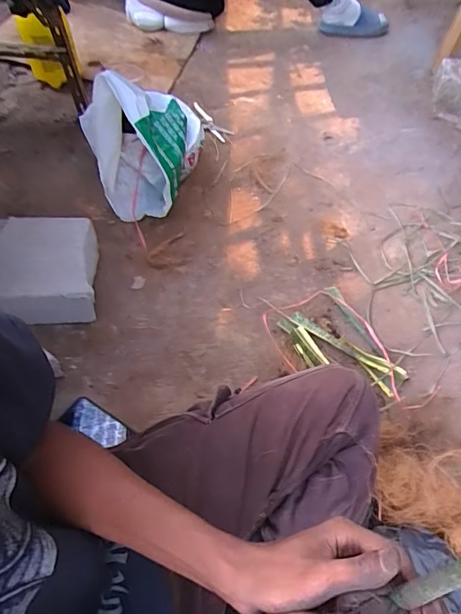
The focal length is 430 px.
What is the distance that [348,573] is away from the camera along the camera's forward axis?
0.266m

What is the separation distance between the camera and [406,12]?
1.725 meters

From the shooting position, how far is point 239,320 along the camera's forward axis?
0.902m

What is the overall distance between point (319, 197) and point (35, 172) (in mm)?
723

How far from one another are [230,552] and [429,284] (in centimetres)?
81.5

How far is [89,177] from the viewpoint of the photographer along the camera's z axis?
1123 mm

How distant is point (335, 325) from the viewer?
90.0cm

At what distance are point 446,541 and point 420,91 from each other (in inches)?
53.64

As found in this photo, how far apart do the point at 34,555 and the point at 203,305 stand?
0.651 meters

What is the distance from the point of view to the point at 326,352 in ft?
2.774

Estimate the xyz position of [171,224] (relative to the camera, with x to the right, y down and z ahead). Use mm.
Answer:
(-139, -196, 1039)

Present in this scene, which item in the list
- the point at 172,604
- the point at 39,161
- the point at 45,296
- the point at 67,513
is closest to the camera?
the point at 67,513

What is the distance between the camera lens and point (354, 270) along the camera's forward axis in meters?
0.985

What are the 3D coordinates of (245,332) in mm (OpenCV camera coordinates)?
(31, 54, 885)

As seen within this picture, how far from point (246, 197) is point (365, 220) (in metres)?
0.311

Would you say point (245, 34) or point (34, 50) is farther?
point (245, 34)

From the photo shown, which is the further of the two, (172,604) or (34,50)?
(34,50)

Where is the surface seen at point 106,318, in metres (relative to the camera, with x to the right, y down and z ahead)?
(-0.248, 0.025, 0.882)

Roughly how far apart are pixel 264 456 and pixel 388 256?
0.640m

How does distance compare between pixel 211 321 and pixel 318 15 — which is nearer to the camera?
pixel 211 321

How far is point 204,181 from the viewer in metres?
1.111

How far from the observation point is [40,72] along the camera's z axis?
4.157 ft

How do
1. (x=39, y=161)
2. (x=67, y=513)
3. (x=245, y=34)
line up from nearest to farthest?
(x=67, y=513), (x=39, y=161), (x=245, y=34)
